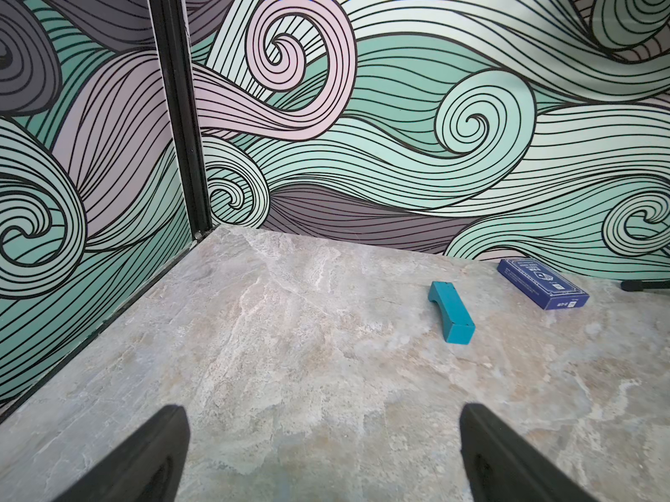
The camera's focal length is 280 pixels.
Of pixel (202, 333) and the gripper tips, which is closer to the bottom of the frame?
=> The gripper tips.
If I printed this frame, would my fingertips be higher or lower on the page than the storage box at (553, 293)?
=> Lower.
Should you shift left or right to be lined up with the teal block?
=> Right.
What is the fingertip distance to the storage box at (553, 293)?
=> ~15.5 in.
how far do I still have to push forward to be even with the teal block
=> ~6.7 in.
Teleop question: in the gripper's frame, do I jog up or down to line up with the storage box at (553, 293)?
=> Down.
